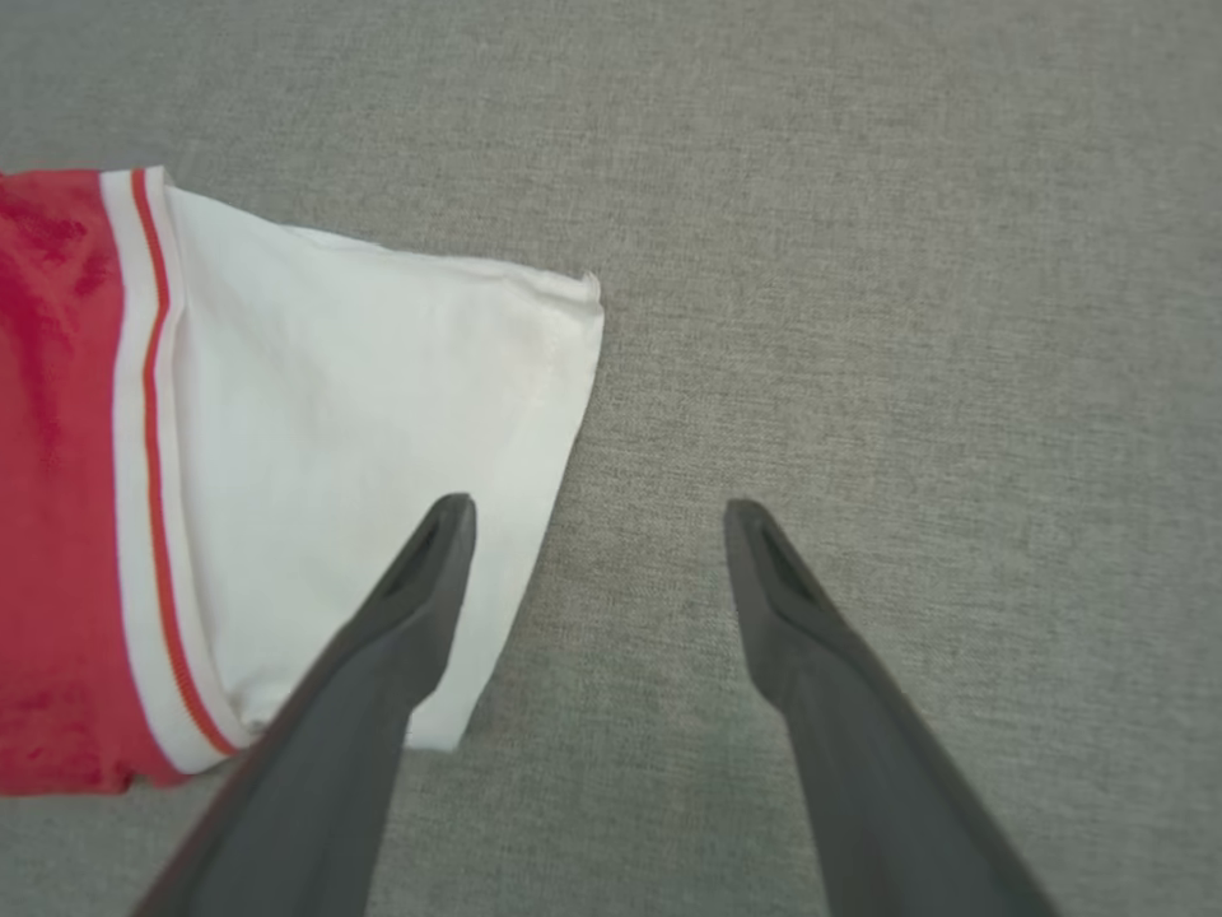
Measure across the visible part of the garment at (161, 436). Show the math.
Physical size ≈ 14.7 cm
Edge pixels: (126, 782), (187, 194)
Size in the image = √((187 - 126)² + (782 - 194)²) = 591 px
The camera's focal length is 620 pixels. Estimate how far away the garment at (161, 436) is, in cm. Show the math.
Distance = focal length · physical size / size in the image = 620 · 14.7 / 591 = 15.4 cm
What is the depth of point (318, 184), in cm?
18.5
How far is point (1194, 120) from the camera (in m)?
0.169
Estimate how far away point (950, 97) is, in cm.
17.6
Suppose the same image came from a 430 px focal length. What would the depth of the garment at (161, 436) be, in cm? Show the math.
Distance = focal length · physical size / size in the image = 430 · 14.7 / 591 = 10.7 cm
